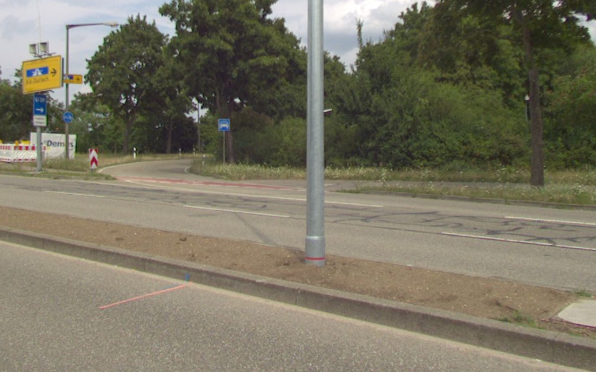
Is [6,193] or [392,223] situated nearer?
[392,223]

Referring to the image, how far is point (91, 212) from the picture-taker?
12115 millimetres

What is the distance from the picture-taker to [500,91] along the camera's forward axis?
159 feet

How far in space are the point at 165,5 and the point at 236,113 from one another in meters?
8.63

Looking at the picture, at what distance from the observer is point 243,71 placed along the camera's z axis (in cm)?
3378

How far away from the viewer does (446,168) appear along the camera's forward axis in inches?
1050

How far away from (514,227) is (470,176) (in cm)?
1527

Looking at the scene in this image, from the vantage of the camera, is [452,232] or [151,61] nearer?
[452,232]

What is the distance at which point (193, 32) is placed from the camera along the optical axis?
32949mm

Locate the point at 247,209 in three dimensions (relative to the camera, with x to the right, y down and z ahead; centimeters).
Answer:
(-110, 48, 1348)

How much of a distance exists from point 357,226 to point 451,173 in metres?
16.6

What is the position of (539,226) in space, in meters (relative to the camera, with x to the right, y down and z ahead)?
(4.12, 0.66, 11.18)

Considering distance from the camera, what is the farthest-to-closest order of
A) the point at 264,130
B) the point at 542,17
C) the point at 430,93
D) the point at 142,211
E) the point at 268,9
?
the point at 264,130 > the point at 268,9 > the point at 430,93 > the point at 542,17 > the point at 142,211

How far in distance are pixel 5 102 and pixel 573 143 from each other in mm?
58100

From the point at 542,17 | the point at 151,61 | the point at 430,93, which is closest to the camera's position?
the point at 542,17

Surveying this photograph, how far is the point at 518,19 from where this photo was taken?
21.1m

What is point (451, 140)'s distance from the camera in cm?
2678

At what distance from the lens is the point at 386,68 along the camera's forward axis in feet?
97.5

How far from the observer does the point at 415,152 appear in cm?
2769

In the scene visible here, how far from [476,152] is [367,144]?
5646 millimetres

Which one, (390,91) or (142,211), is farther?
(390,91)

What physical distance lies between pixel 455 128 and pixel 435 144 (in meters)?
1.08

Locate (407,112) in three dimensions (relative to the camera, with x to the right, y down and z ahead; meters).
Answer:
(4.86, -3.21, 28.05)
